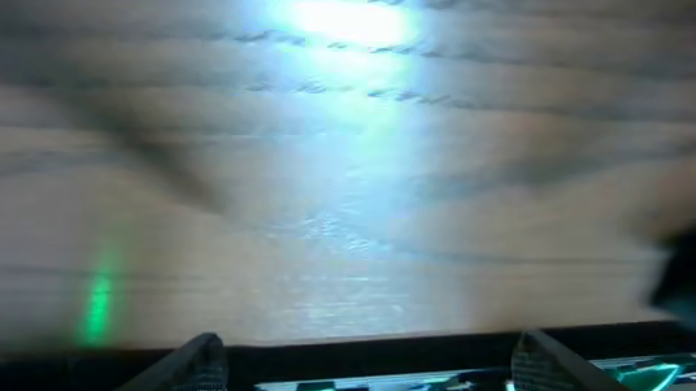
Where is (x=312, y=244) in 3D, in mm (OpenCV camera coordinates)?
(-10, 14, 117)

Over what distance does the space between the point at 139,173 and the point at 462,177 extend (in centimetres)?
6.4

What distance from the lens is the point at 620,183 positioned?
0.094m

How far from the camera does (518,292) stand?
0.174 metres

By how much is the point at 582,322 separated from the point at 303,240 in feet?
0.658

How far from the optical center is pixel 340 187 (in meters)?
0.090

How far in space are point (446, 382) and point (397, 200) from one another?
0.673ft

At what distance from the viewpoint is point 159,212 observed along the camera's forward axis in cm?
9.6

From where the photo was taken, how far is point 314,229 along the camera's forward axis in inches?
4.25

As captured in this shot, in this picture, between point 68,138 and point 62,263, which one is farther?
point 62,263

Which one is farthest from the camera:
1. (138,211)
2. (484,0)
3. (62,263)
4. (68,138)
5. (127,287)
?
(127,287)

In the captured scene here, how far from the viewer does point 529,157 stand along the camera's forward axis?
3.26 inches

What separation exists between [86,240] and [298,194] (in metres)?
0.058

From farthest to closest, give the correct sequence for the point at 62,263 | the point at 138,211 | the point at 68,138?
the point at 62,263 > the point at 138,211 > the point at 68,138

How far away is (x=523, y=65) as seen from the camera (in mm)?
61

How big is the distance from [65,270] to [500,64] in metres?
0.128

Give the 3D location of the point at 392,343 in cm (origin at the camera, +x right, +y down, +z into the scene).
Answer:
(2.7, 9.0, 25.2)

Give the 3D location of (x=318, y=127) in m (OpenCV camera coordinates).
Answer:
(-0.005, -0.011, 0.072)

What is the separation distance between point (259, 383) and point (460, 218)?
0.184 meters

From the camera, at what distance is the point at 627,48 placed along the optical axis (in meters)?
0.059

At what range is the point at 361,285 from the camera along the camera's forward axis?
0.499ft

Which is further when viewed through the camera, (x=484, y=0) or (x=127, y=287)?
(x=127, y=287)

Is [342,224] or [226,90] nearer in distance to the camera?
[226,90]
